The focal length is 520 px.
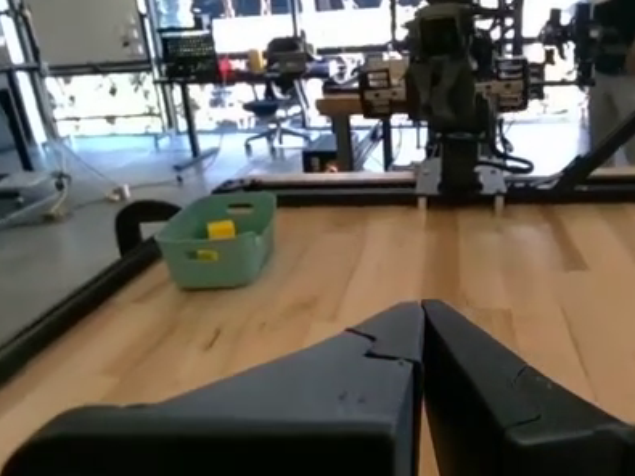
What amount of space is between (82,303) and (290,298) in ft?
0.663

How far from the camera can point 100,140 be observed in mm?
4698

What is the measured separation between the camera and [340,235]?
0.665m

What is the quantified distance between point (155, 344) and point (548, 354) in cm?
32.9

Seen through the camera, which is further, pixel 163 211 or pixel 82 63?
pixel 82 63

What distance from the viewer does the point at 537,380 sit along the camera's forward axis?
0.220 ft

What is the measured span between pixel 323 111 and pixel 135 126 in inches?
117.81

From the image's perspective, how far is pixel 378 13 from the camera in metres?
3.769

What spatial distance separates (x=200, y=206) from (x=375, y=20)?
353.7 cm

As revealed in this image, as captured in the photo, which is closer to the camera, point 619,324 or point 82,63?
point 619,324

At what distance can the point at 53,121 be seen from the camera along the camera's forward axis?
4.472 m

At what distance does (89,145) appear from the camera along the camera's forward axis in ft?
15.556

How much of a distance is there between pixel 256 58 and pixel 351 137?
1971 millimetres

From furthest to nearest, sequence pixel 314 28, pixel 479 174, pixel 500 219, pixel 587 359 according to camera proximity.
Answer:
pixel 314 28 > pixel 479 174 > pixel 500 219 > pixel 587 359

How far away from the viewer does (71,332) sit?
501 millimetres

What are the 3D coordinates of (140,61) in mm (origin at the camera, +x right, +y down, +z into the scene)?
(-1365, -1371, 4175)

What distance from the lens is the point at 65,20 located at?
4.186 m

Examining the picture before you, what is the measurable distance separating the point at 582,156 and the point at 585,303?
12.90 inches

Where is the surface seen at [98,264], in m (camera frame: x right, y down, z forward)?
(-1.115, 0.136, 2.790)

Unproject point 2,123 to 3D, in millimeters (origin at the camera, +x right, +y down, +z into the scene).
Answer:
(-2331, -857, 4081)

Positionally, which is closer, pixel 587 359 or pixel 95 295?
pixel 587 359

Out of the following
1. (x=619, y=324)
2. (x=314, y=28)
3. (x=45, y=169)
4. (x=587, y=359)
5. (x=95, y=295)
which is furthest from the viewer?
(x=45, y=169)

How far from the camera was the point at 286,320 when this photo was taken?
0.482 meters
